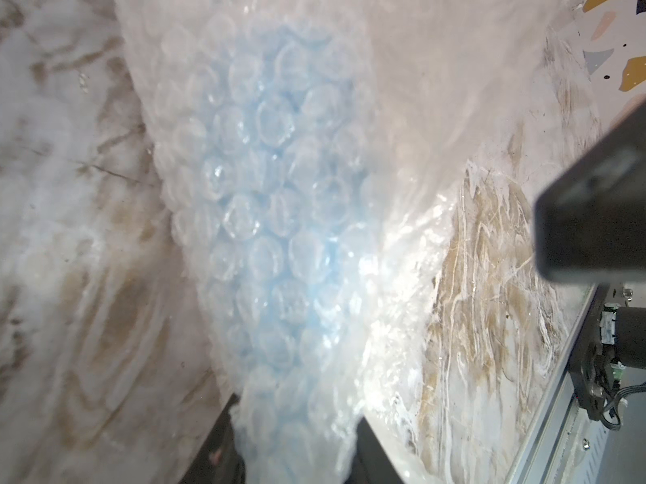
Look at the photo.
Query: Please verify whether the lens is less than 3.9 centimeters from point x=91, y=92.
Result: no
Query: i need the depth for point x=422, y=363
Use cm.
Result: About 16.9 centimeters from the camera.
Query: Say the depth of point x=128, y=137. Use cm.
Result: 9.0 centimeters or so.
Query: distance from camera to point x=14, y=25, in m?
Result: The depth is 0.075 meters.
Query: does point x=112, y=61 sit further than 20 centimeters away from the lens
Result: no
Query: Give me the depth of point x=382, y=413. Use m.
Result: I'd say 0.143 meters.
